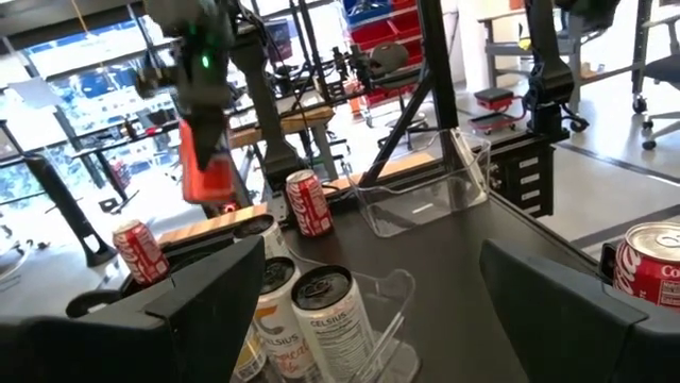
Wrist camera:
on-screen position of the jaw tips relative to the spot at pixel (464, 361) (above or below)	above
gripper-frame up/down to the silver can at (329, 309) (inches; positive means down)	4.6
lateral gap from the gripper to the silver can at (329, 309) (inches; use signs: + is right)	-0.8
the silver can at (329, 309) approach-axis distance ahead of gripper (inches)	4.9
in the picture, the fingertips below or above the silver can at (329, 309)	above
